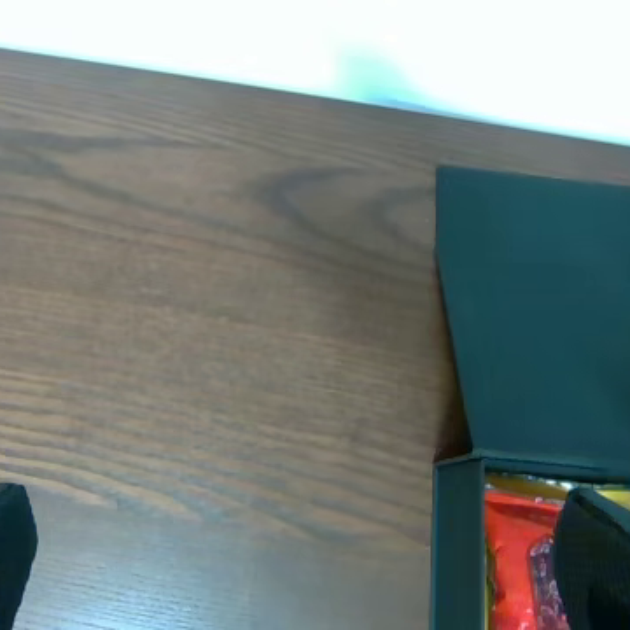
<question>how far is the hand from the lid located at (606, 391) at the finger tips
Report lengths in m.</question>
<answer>0.340</answer>
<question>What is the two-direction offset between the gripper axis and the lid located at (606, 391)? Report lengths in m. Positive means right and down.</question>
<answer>0.205, 0.133</answer>
